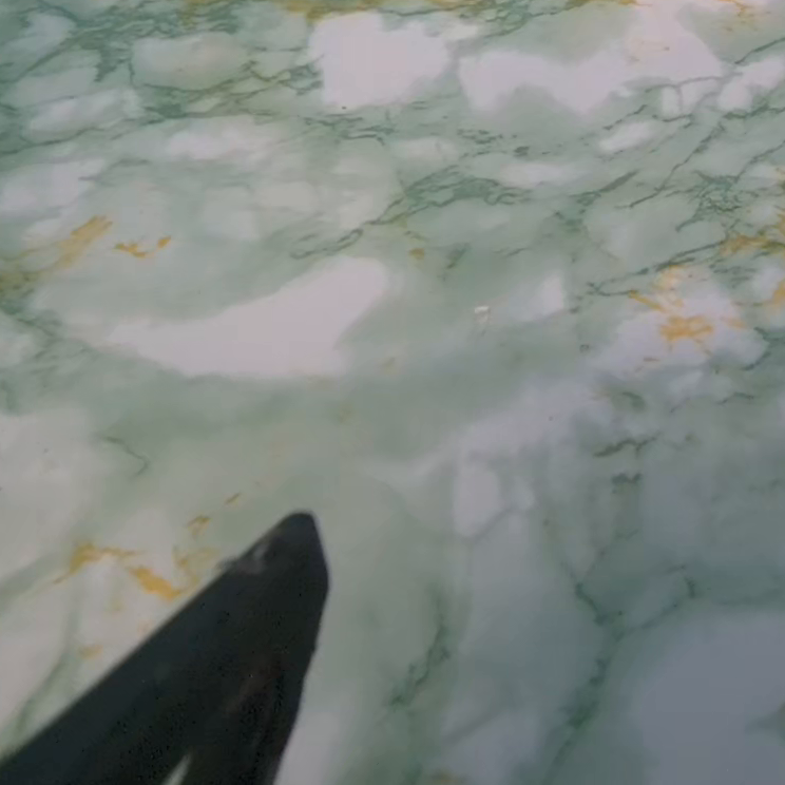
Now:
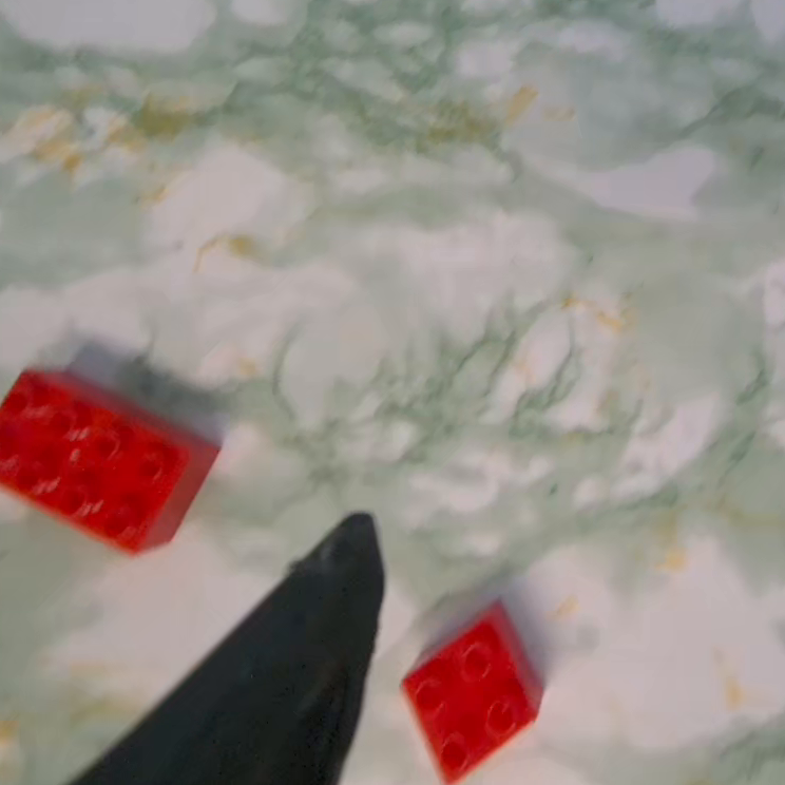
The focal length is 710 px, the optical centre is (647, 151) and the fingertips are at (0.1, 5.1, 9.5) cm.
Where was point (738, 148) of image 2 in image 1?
[425, 252]
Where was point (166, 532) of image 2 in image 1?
out of view
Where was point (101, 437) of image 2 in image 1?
out of view
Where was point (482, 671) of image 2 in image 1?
out of view
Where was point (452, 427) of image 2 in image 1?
out of view
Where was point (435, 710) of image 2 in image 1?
out of view
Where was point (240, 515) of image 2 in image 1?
out of view
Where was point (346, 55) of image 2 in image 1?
out of view
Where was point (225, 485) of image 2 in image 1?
out of view
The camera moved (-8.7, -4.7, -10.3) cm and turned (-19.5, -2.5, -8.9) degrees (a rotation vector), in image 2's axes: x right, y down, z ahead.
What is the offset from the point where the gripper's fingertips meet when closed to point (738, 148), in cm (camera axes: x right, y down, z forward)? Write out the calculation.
Same point in image 1: (425, 252)
Lens distortion: small
Corrected for the turn = (425, 252) rotated by (19.5, 2.5, 8.9) degrees = (461, -25)
Parallax in x = 461 - 738 = -277 px
Pixels from centre = 461 - 647 = -186 px
Depth = (focal length × move right - pixels from centre × move ahead) / parallax = (710 × (-8.7) - (-186) × (-10.3)) / (-277) = (-6177 - 1915.8) / (-277) = -8092.8 / (-277) = 29.2 cm
Right of the camera = (x - centre x) × depth / focal length = (738 - 647) × 29.2 / 710 = 3.7 cm
Down from the camera = (y - centre y) × depth / focal length = (148 - 151) × 29.2 / 710 = -0.1 cm
Offset = (right, down, depth) - fingertips = (3.7, -0.1, 29.2) - (0.1, 5.1, 9.5) = (3.6, -5.2, 19.7) cm
Would the fingertips close on that exact spot? no
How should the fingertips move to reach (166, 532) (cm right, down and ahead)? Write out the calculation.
Same point in image 1: out of view, so can't triangulate
Estimated depth ≈ 23.3 cm
Right of the camera ≈ -16.0 cm
Down from the camera ≈ 11.7 cm
Offset = (right, down, depth) - fingertips = (-16.0, 11.7, 23.3) - (0.1, 5.1, 9.5) = (-16.1, 6.6, 13.8) cm
Would the fingertips close on that exact spot? no
